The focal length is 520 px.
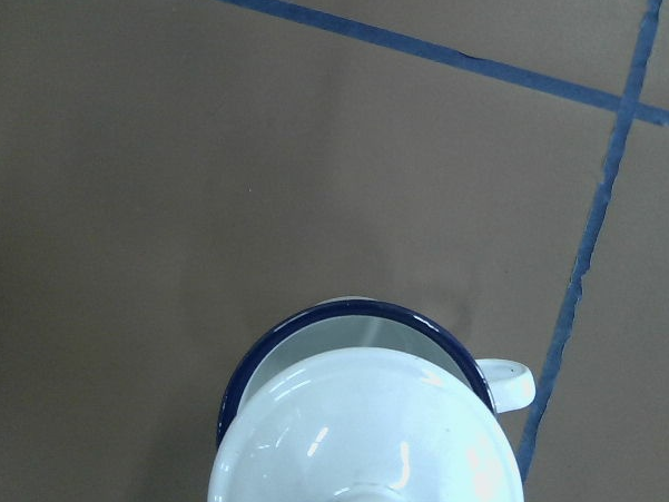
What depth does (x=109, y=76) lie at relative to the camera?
0.30m

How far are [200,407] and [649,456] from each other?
0.26 metres

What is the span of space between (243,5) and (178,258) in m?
0.15

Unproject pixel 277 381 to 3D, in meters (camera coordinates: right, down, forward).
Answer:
(-0.018, 0.042, 0.165)

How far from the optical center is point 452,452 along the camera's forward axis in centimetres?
15.8

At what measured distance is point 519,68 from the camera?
299 millimetres

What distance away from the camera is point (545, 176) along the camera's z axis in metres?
0.30

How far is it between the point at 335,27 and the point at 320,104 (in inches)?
1.77

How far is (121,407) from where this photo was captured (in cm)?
30.0

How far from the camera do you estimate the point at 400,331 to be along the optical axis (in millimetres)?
206

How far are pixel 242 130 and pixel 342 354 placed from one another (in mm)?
179

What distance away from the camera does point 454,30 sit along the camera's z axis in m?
0.30

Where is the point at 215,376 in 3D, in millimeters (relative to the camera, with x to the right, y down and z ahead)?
(-69, 73, 300)

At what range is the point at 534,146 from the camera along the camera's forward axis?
0.978 ft

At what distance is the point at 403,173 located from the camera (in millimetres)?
299

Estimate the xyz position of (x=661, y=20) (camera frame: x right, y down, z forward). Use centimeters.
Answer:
(18.8, -13.3, 29.8)

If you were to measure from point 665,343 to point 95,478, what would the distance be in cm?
34.0

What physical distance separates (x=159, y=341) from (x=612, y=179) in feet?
0.91
